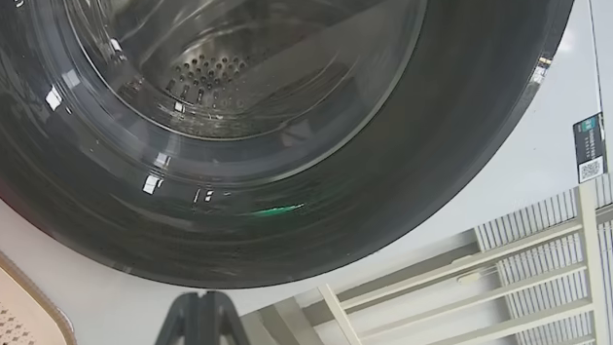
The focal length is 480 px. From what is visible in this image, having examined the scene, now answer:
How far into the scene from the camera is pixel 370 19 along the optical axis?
15.45 inches

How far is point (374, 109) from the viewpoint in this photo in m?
0.415

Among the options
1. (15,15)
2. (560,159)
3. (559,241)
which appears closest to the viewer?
(15,15)

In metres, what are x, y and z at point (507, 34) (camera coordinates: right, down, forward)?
(0.137, -0.094, 0.377)

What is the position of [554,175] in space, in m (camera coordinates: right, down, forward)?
(0.223, 0.006, 0.491)

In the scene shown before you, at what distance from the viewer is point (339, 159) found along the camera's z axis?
424mm

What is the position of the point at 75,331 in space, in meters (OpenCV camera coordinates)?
(-0.268, 0.188, 0.506)

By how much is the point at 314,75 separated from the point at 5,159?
269 millimetres

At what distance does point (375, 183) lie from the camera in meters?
0.427

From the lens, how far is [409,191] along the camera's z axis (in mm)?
427

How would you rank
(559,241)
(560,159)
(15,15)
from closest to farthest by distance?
(15,15)
(560,159)
(559,241)

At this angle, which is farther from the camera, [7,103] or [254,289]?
[254,289]

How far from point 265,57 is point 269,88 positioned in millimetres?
26

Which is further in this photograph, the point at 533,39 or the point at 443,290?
the point at 443,290

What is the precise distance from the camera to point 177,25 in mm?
408

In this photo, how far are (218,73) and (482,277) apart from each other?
1538 mm

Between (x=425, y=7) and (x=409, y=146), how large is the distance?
10.4 cm

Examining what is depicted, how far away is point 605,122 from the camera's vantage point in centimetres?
47.5

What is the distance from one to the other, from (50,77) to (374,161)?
0.925 feet

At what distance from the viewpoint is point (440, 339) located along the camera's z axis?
1.856 m

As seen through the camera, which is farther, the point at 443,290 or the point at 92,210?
the point at 443,290

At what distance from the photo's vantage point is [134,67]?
1.367 ft

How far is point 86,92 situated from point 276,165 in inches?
7.19
